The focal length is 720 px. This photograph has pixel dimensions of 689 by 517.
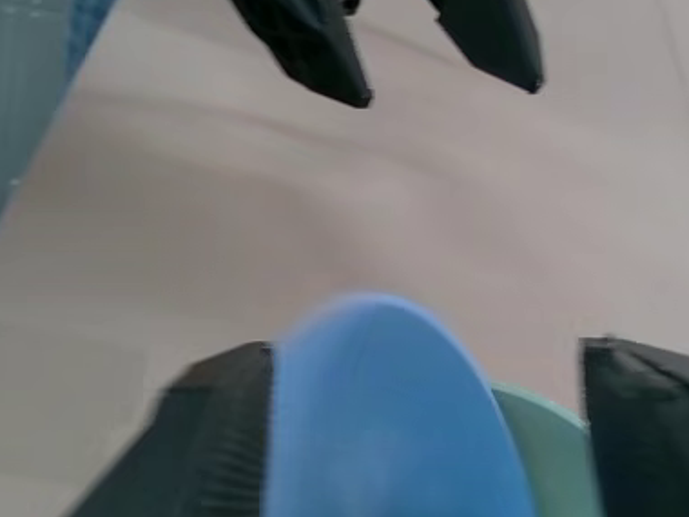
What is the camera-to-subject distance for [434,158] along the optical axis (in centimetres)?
39.6

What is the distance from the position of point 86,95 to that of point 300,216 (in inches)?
4.64

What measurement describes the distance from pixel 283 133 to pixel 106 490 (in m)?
0.316

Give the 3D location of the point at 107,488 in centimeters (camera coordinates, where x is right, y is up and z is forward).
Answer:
(-2.2, -2.2, 6.7)

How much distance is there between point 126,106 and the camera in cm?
35.1

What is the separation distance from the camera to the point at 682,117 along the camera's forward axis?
1.688 ft

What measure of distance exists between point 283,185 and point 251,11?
11.5cm

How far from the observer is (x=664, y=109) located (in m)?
0.512

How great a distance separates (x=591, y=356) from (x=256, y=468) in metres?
0.049

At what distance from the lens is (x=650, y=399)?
0.250 ft

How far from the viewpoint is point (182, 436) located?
0.071 meters

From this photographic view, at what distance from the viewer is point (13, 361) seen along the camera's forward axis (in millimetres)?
269

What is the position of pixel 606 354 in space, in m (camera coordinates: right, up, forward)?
(0.035, -0.013, 0.095)

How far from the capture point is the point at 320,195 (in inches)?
13.99

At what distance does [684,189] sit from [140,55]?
13.57 inches

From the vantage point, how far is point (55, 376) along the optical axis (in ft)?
0.887

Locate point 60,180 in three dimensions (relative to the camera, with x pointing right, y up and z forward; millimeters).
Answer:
(-124, 34, 318)
